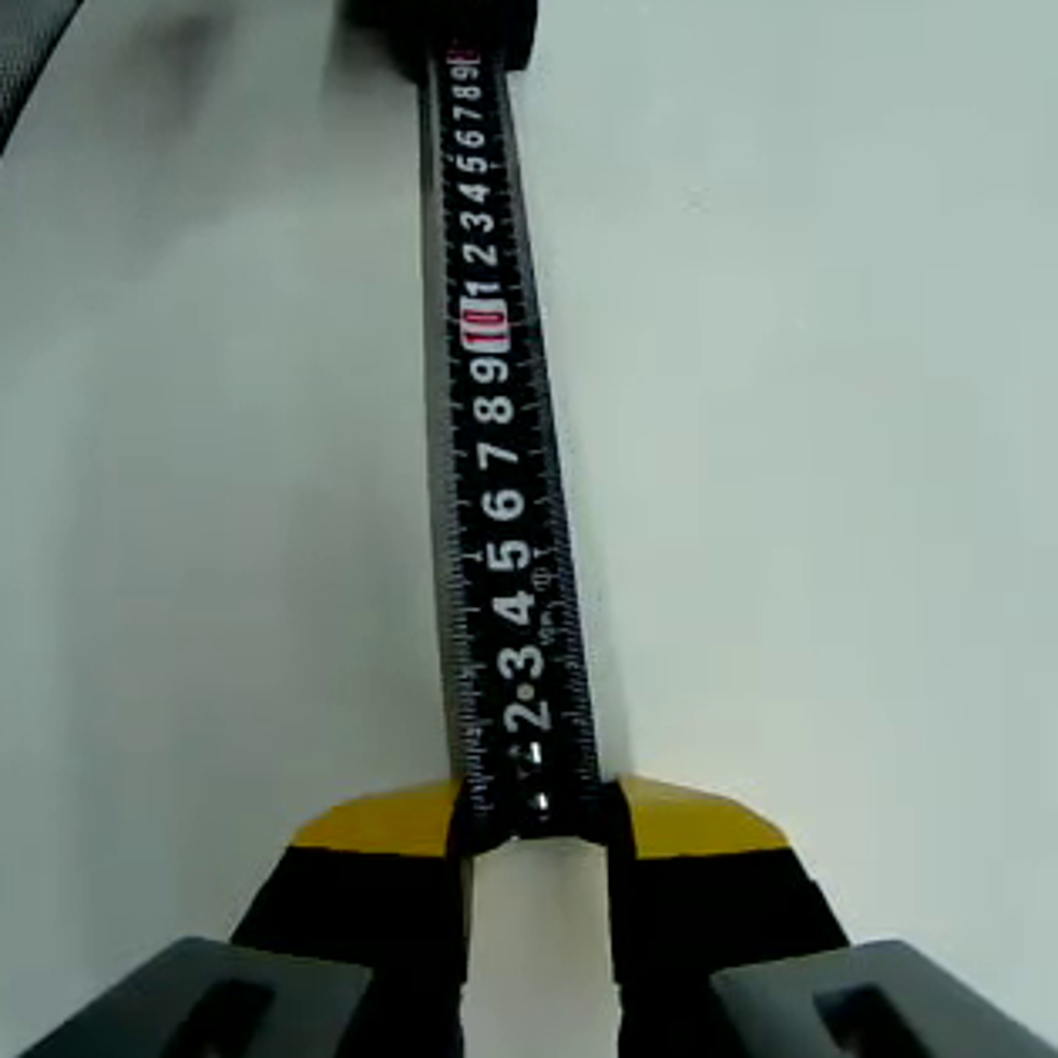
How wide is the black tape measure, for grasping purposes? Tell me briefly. Close to 23 mm.
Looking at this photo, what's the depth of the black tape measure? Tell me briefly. The depth is 125 mm.
